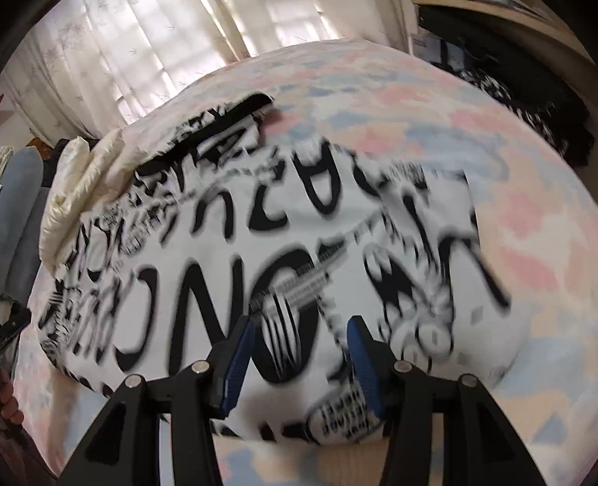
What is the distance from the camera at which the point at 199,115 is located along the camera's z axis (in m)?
0.426

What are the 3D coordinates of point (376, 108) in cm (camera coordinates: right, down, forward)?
(11.4, -20.4, 30.1)

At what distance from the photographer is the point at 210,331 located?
0.485 feet

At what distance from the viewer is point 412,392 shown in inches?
2.27

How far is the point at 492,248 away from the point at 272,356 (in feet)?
0.602

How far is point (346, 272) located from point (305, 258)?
0.030m

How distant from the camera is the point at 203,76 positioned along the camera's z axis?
893 mm

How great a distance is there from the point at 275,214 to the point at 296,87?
1.268ft

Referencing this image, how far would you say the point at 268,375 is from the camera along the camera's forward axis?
121mm

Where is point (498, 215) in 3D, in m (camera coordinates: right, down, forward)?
(0.179, -0.029, 0.157)

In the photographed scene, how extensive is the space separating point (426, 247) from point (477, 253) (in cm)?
4.2

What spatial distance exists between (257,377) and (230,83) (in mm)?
779

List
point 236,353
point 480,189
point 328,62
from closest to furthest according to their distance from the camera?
point 236,353, point 480,189, point 328,62

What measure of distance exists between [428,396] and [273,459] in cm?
10.9

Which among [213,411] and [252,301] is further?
[252,301]

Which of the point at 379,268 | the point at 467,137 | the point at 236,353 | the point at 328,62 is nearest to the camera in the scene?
the point at 236,353

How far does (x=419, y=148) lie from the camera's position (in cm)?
22.8

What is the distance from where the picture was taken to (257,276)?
0.162 m

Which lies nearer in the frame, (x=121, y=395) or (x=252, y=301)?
(x=121, y=395)

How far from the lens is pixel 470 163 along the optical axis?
0.650 ft

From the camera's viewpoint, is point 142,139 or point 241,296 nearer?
point 241,296

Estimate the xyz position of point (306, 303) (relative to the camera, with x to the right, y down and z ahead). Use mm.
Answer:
(5, 37, 143)

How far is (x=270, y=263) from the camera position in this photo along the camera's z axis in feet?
0.543
